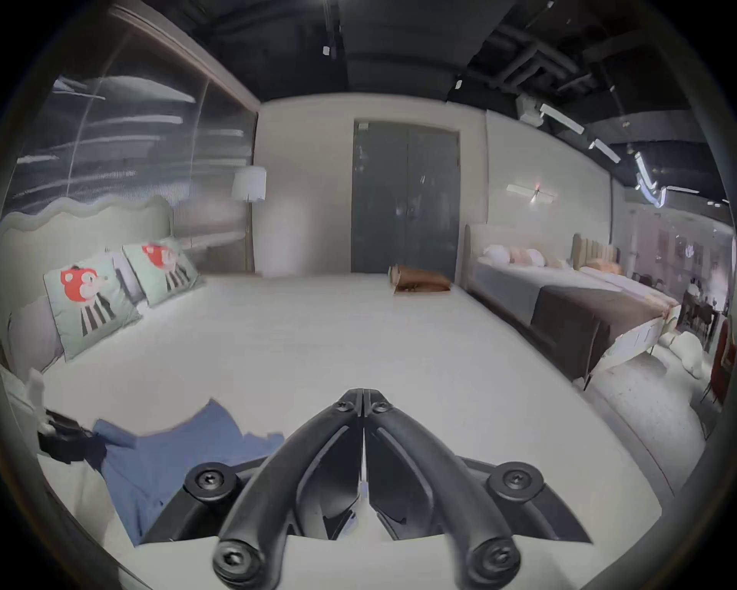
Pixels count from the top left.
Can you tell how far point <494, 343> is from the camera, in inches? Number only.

21.3

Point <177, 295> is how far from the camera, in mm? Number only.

837

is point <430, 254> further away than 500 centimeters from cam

No.

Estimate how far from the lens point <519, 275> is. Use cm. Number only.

168.4

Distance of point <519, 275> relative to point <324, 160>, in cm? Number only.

260.5

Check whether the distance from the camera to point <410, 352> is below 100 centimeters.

Yes.

